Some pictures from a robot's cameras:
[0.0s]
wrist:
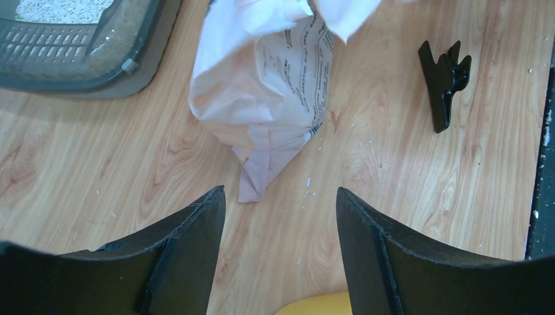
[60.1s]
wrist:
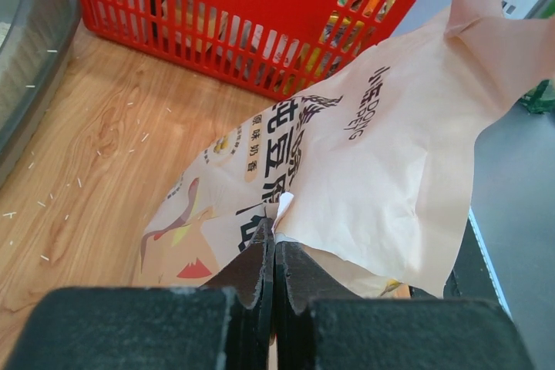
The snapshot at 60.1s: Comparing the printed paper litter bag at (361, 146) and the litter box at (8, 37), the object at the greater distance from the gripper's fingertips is the litter box.
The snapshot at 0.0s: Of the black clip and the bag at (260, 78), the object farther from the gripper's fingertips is the black clip.
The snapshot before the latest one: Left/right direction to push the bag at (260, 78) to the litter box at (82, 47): left.
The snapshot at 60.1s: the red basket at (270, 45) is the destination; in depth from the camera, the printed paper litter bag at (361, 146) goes farther
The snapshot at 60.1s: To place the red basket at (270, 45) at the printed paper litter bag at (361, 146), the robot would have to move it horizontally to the right in the image.
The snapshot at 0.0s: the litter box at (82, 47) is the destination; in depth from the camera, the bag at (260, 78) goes farther
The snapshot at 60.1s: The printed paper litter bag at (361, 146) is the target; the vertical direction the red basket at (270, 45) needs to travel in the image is down.
